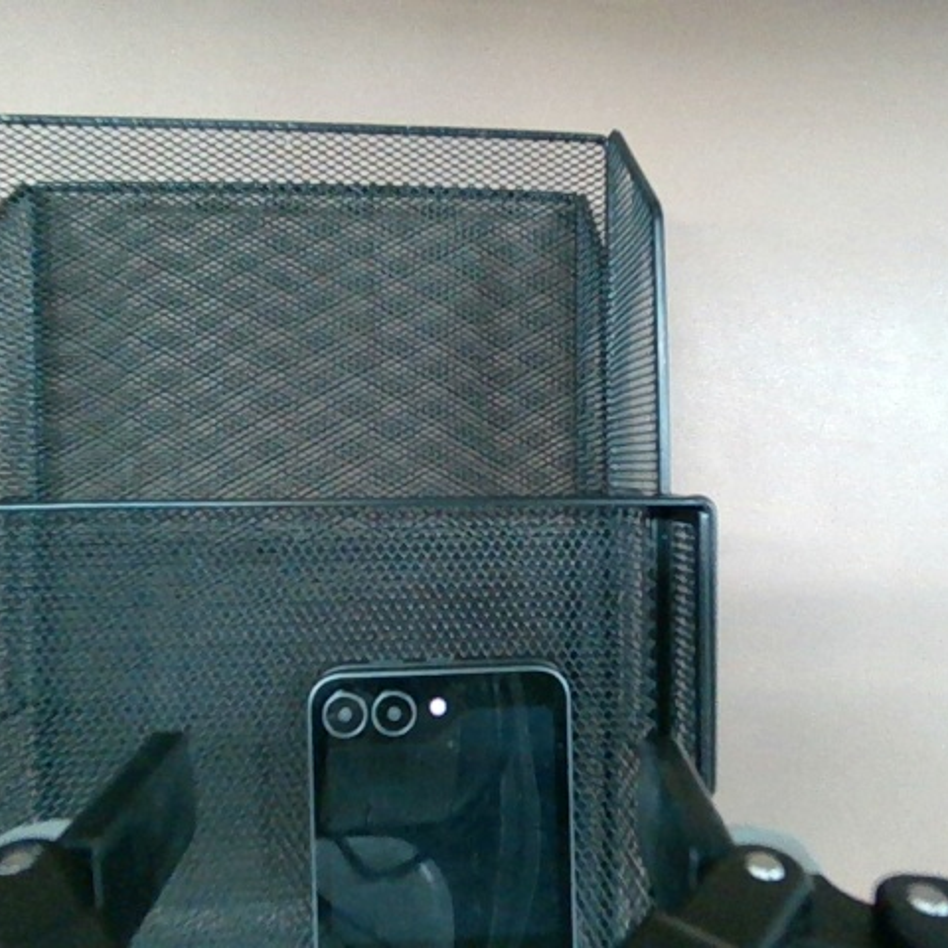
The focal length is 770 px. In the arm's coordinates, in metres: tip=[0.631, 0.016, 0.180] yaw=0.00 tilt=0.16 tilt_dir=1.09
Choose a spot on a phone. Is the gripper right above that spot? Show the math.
Phone: at (439, 761)
Going straight down, the gripper lands at: (420, 698)
Offset right in the image: about 0.005 m
Offset up in the image: about -0.018 m
Image right, in the arm's axes = (cos(yaw), sin(yaw)) = (cos(0.00), sin(0.00)) = (1.000, 0.000)
Image up, in the arm's axes = (-sin(yaw), cos(yaw)) = (0.000, 1.000)
Move = offset right * image right + offset up * image up = 0.005 * (1.000, 0.000) + (-0.018) * (0.000, 1.000) = (0.005, -0.018) m
Target = tip + move = (0.631, 0.016) + (0.005, -0.018) = (0.636, -0.002) m
Distance to move = sqrt(0.005^2 + (-0.018)^2) = 0.019 m
Lined up (within 0.02 m)? 0.019 < 0.02, so yes
